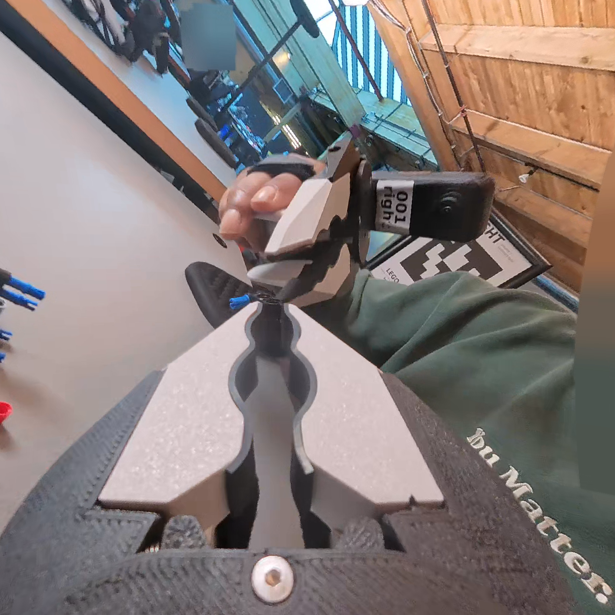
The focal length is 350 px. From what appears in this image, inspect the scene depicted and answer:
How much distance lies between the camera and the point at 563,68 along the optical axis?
3719mm

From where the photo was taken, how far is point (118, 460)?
0.07m

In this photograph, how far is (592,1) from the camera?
10.717ft

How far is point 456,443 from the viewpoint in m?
0.08

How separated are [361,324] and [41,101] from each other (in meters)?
0.47

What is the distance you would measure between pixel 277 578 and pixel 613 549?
0.29 m

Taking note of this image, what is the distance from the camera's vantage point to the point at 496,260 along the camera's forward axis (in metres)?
0.80

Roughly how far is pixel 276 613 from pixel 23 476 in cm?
15.2

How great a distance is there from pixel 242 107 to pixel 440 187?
18.646ft

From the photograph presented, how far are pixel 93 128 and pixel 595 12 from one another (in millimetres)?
4344

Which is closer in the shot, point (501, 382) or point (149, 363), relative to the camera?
point (149, 363)

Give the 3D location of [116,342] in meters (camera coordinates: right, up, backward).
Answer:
(-0.138, -0.026, -0.237)

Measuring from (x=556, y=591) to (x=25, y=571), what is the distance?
3.19 inches

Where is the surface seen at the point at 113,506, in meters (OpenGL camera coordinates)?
(-0.035, -0.036, -0.057)

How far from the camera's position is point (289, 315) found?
4.84 inches

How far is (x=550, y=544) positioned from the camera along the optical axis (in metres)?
0.24

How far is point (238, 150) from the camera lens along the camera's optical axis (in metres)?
4.95

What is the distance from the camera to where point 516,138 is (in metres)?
4.68

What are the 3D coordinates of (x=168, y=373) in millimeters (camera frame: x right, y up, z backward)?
(-38, -18, -90)
